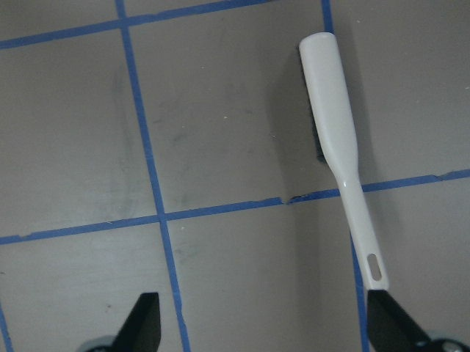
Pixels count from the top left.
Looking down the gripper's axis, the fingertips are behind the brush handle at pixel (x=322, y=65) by 21cm.
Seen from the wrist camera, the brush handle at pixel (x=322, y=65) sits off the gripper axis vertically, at 15cm up.
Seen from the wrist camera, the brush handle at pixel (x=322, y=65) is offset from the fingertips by 8cm to the right.
